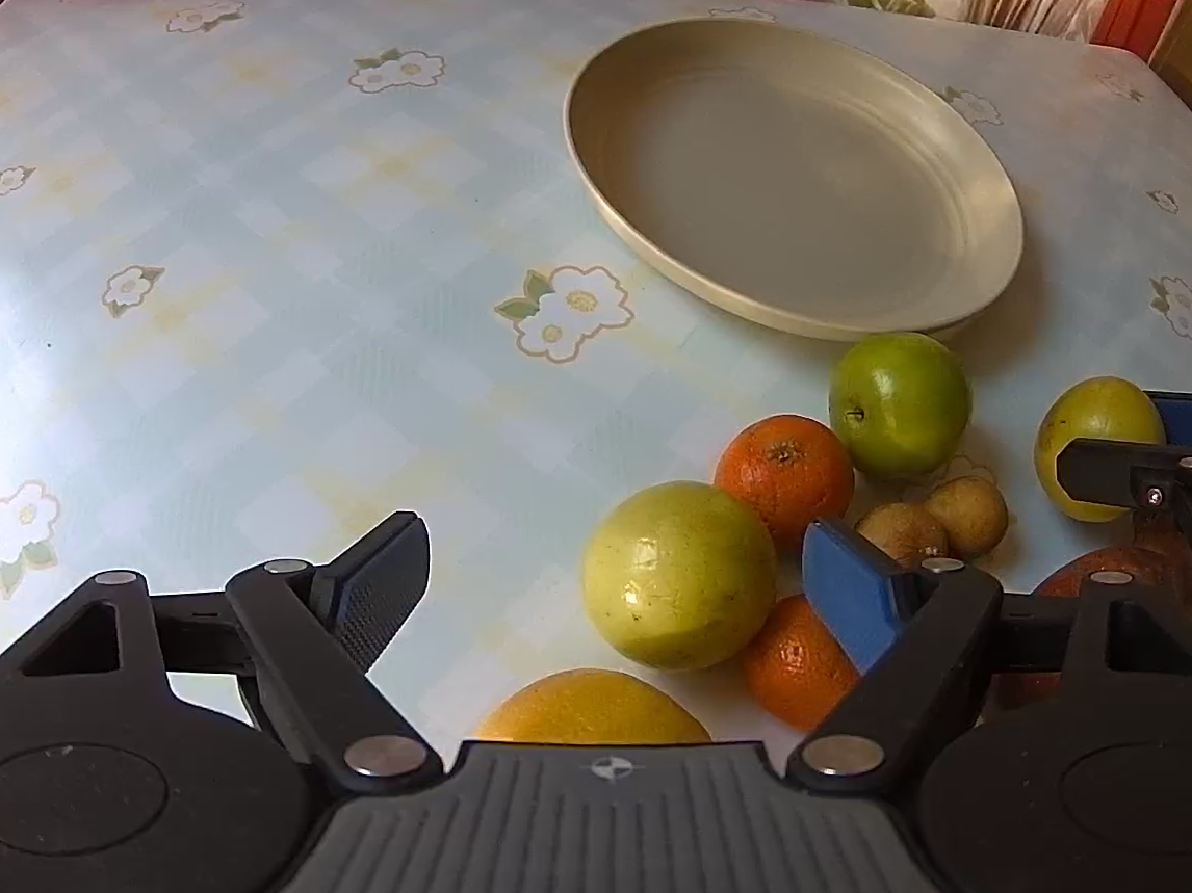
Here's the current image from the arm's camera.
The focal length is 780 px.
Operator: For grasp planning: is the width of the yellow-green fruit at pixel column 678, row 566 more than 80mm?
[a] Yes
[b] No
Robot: b
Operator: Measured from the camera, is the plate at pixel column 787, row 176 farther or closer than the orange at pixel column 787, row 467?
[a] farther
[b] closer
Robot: a
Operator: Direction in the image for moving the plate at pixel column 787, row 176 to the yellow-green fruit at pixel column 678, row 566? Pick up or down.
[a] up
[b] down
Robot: b
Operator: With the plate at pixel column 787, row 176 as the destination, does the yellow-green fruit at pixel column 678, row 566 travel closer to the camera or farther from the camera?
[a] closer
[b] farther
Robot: b
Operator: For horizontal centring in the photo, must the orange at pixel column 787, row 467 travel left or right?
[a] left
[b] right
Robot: a
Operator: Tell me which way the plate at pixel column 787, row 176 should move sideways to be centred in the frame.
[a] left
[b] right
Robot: a
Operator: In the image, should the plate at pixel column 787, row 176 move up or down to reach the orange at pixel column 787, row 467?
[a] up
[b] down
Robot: b
